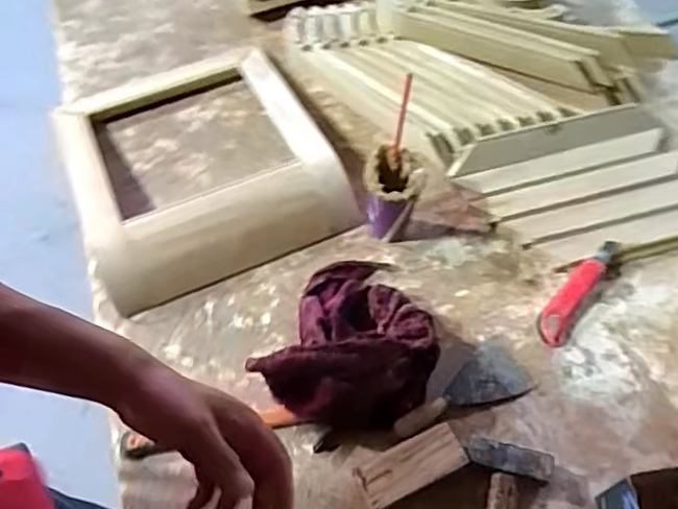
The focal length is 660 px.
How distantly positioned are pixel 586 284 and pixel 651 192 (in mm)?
196

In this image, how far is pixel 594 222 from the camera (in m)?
0.976

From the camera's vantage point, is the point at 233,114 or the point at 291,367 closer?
the point at 291,367

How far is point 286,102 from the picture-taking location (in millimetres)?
1043

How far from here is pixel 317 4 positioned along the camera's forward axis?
110.8 centimetres

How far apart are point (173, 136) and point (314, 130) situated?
0.231m

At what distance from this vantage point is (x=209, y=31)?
44.61 inches

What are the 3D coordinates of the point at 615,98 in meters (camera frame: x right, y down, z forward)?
(0.462, -0.260, 1.095)

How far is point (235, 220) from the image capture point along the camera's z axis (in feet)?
2.972

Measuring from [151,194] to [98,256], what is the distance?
0.140 m

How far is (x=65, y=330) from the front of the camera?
1.618ft

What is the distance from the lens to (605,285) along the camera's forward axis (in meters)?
0.942

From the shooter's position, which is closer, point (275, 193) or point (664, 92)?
point (275, 193)

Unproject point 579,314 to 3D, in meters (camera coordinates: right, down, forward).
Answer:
(0.337, 0.084, 0.920)

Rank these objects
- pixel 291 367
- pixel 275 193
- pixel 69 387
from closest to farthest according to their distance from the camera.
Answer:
pixel 69 387
pixel 291 367
pixel 275 193

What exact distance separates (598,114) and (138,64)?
0.757 meters

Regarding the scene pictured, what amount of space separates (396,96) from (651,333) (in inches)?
20.52

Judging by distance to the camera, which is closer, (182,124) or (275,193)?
(275,193)

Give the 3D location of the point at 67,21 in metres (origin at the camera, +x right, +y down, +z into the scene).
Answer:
(-0.462, -0.396, 1.117)

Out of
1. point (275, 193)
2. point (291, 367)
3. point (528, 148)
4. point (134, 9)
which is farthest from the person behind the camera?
point (134, 9)

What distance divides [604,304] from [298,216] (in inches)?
17.72

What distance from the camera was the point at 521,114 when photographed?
1042 mm

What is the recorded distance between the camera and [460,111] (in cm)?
104.9
